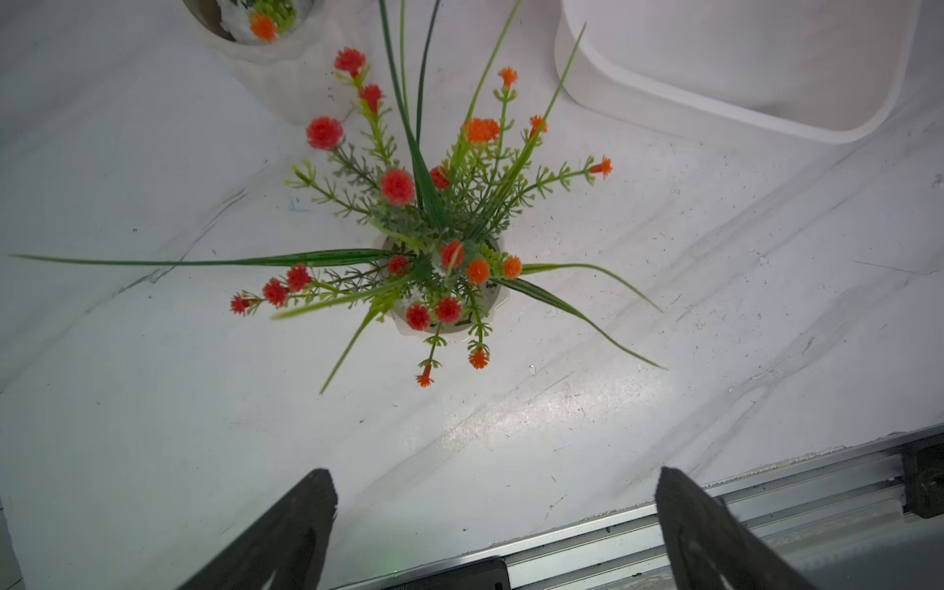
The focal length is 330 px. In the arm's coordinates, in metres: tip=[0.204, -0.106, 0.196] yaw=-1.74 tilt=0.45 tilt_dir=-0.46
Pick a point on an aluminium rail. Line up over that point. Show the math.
Aluminium rail: at (766, 500)
Going straight down, the gripper lands at: (455, 351)
Error right in the image ≈ 0.299 m
Error up in the image ≈ -0.144 m
Image right, in the arm's axes = (cos(yaw), sin(yaw)) = (cos(-1.74), sin(-1.74)) = (-0.168, -0.986)
Image up, in the arm's axes = (-sin(yaw), cos(yaw)) = (0.986, -0.168)
Move = error right * image right + error up * image up = 0.299 * (-0.168, -0.986) + (-0.144) * (0.986, -0.168) = (-0.192, -0.271) m
Goal = tip + move = (0.204, -0.106) + (-0.192, -0.271) = (0.012, -0.377) m
Length of the move = sqrt((-0.192)^2 + (-0.271)^2) = 0.332 m
Lined up to begin with (within 0.02 m)? 0.332 >= 0.02, so no
